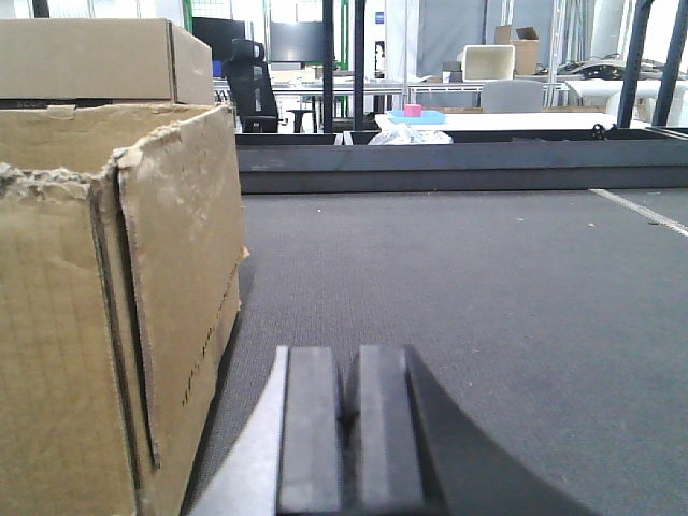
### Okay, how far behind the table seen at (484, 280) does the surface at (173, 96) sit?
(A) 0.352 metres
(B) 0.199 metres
A

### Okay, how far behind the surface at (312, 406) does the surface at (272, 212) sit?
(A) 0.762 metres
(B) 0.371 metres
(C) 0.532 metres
A

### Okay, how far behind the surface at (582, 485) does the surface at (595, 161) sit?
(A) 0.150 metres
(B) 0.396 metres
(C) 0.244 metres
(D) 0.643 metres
D

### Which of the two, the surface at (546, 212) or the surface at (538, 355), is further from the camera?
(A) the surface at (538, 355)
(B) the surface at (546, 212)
B

